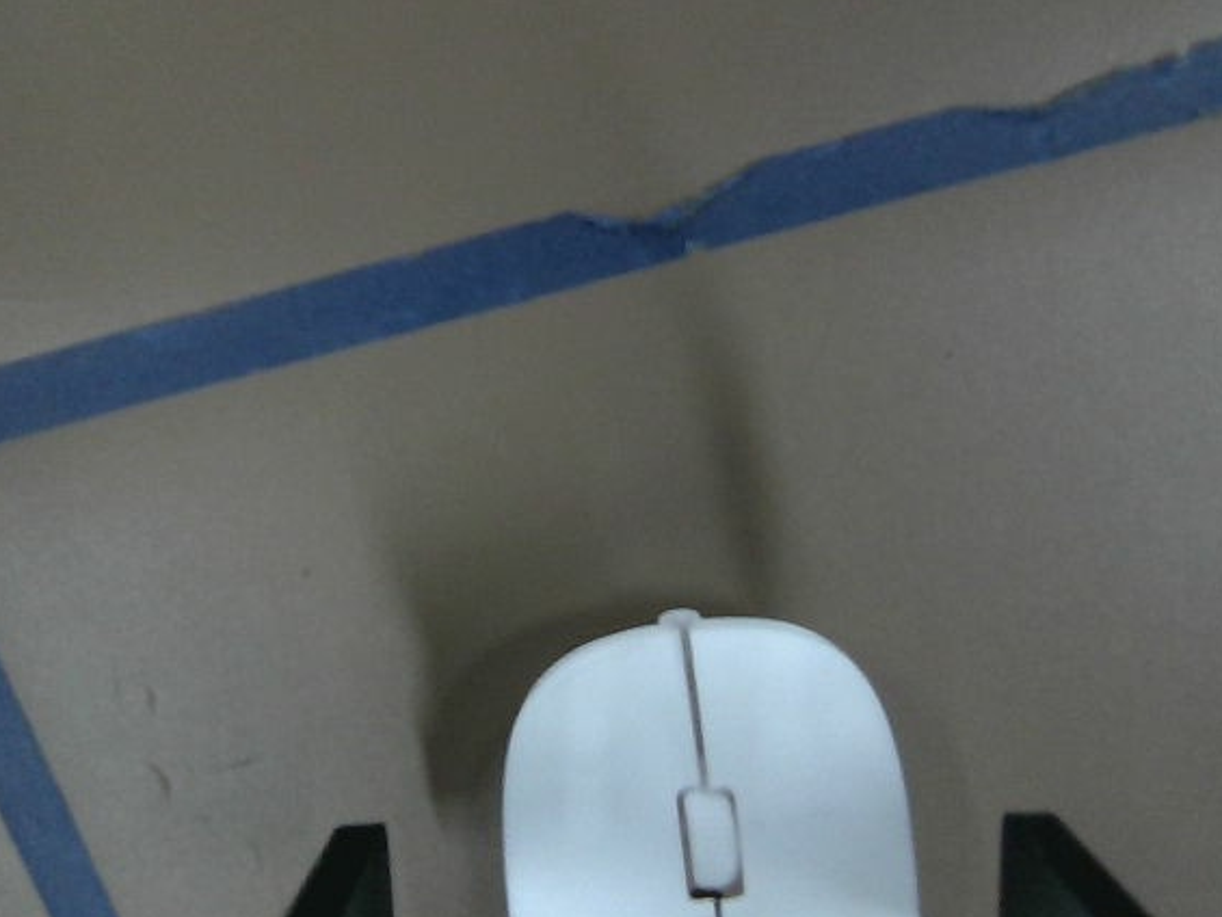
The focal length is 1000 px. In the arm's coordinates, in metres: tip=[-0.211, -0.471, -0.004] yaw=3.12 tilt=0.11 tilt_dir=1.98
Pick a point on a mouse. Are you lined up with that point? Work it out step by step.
Mouse: at (708, 829)
Spot straight below the gripper: (690, 846)
Offset right in the image ≈ 0.000 m
Offset up in the image ≈ 0.014 m
Image right, in the arm's axes = (cos(yaw), sin(yaw)) = (cos(3.12), sin(3.12)) = (-1.000, 0.022)
Image up, in the arm's axes = (-sin(yaw), cos(yaw)) = (-0.022, -1.000)
Move = offset right × image right + offset up × image up = 0.000 × (-1.000, 0.022) + 0.014 × (-0.022, -1.000) = (0.000, -0.014) m
Goal = tip + move = (-0.211, -0.471) + (0.000, -0.014) = (-0.211, -0.485) m
Length of the move = √(0.000² + (-0.014)²) = 0.014 m
Lined up (within 0.02 m)? 0.014 < 0.02, so yes
